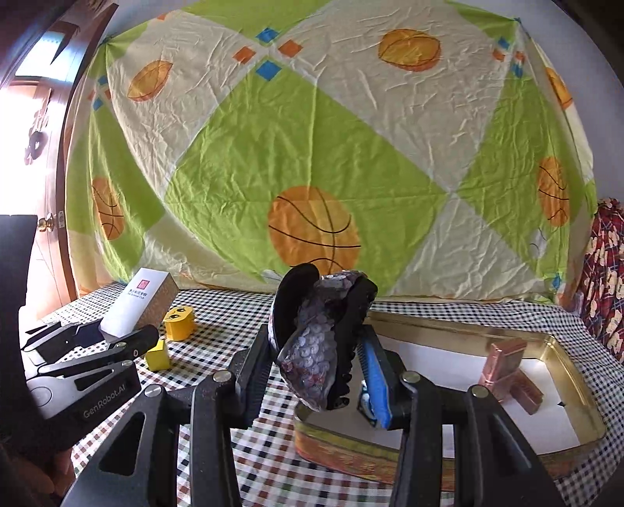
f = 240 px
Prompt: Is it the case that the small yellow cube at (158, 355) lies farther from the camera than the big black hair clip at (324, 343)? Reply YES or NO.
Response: YES

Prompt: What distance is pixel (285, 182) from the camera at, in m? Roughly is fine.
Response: About 0.37 m.

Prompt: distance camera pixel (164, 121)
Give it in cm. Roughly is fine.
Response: Around 35 cm.

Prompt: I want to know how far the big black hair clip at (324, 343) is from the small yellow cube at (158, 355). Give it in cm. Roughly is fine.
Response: Looks like 24 cm.

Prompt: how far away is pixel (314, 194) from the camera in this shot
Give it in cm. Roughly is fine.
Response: Around 38 cm.

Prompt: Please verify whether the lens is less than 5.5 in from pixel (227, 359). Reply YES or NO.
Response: NO

